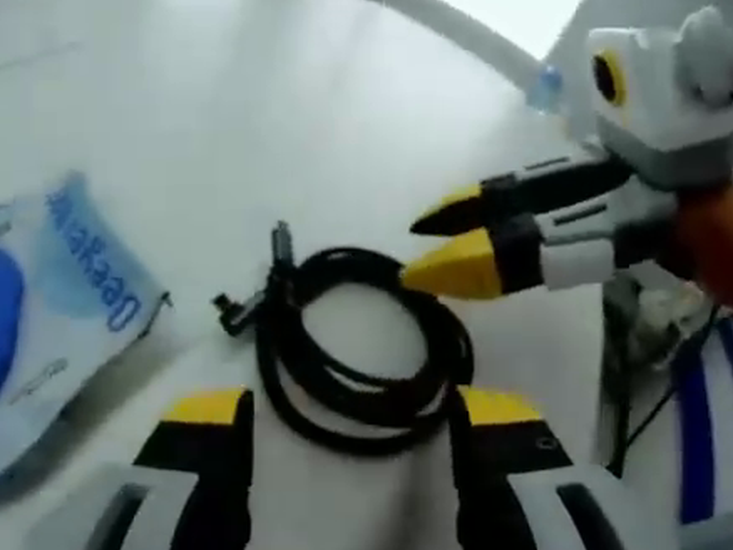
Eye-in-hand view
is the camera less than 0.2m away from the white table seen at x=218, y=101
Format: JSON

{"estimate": false}

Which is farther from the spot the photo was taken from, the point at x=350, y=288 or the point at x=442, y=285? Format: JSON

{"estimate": "point at x=350, y=288"}

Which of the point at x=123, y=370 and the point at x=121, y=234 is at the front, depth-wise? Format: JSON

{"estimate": "point at x=123, y=370"}

